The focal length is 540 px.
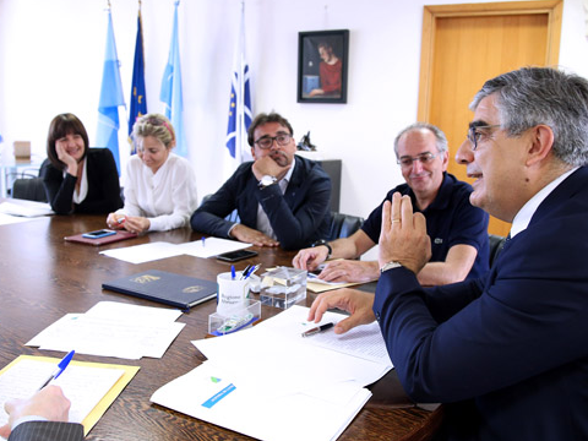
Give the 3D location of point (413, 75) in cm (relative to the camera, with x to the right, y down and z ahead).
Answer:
(93, -115, 429)

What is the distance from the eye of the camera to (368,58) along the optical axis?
14.6ft

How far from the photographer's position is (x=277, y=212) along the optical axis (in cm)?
239

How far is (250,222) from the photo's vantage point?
108 inches

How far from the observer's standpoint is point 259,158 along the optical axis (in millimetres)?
2739

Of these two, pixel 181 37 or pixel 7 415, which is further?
pixel 181 37

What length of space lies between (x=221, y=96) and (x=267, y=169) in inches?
110

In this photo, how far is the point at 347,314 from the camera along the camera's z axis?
1440mm

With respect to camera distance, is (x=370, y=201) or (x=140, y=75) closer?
(x=370, y=201)

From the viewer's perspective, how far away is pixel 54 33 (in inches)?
247

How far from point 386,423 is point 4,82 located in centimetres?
749

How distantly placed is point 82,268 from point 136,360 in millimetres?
817

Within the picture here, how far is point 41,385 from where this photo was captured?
1.00 meters

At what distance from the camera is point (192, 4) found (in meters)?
5.21

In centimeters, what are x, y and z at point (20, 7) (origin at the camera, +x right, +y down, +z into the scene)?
(-348, -271, 653)

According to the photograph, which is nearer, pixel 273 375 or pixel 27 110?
pixel 273 375

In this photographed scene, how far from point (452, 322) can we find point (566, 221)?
26 cm

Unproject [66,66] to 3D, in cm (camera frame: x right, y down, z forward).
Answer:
(-274, -186, 625)

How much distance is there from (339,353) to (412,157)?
117cm

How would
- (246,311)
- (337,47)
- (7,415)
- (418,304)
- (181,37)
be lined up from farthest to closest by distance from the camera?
(181,37) > (337,47) > (246,311) > (418,304) > (7,415)

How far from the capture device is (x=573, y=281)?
2.90 feet

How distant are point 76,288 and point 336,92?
3.40 metres

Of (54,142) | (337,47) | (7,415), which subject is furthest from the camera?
(337,47)
